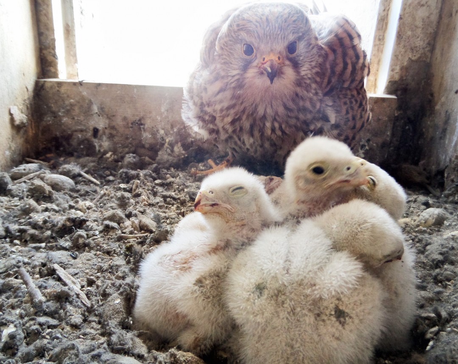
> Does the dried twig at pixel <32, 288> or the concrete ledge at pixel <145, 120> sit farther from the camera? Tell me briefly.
The concrete ledge.
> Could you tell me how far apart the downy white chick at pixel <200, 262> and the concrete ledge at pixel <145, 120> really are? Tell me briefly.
26.0 cm
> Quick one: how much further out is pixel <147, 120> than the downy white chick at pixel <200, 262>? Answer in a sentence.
Pixel <147, 120> sits 22.7 cm further back.
